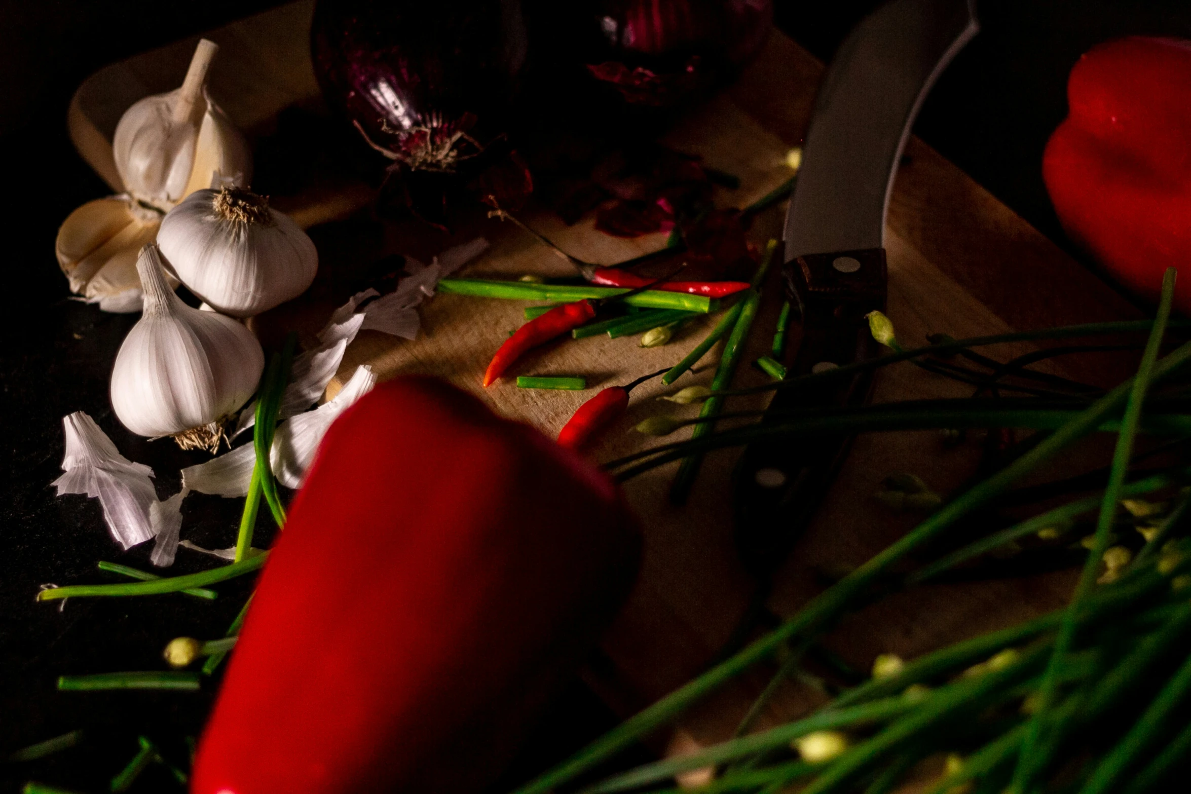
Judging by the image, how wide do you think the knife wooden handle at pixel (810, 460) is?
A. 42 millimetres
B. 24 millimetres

B.

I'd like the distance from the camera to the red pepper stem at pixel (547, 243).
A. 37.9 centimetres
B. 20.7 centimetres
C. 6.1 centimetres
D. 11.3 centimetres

A.

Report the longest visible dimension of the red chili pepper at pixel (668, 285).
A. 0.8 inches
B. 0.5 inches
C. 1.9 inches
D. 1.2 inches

C.

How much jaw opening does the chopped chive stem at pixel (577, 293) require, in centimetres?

0.5 centimetres

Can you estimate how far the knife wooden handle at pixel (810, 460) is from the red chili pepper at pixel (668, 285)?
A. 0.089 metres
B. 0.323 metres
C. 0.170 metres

A.

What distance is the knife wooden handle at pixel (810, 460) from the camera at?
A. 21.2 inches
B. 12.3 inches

B.

